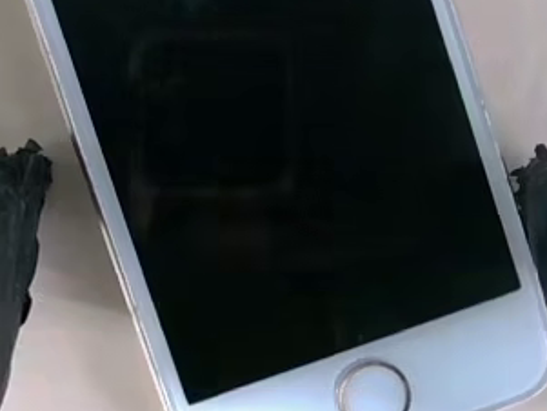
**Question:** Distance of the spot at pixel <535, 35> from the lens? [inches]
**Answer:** 4.2 inches.

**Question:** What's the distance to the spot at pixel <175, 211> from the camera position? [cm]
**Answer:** 9.1 centimetres.

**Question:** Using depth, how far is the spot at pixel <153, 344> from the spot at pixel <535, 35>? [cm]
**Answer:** 7.1 centimetres.

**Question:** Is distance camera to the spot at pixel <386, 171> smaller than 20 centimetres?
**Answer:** Yep.

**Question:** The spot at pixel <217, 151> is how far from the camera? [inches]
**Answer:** 3.6 inches.

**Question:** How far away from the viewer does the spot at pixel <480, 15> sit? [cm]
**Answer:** 10.6 centimetres.

